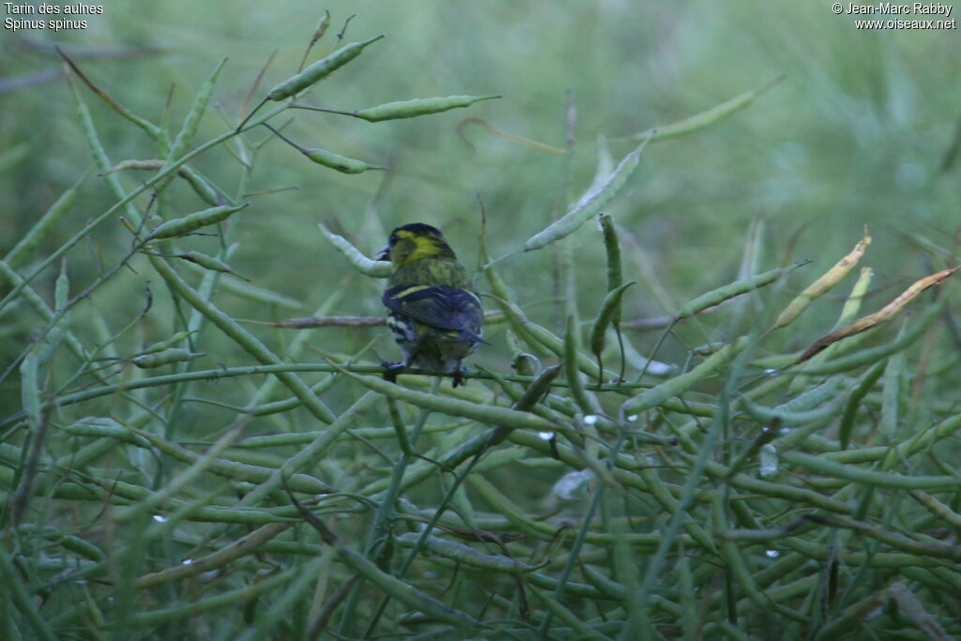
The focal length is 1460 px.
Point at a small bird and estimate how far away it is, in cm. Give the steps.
Position in the image: (430, 302)
Endpoints: (410, 223), (454, 387)
Size in the image = √((454 − 410)² + (387 − 223)²) = 170 px
Actual size ≈ 8.8 cm
Distance from the camera = focal length × actual size / size in the image = 1460 × 8.8 / 170 = 75.6 cm
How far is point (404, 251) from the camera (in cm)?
88.9
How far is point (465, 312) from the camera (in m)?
0.720
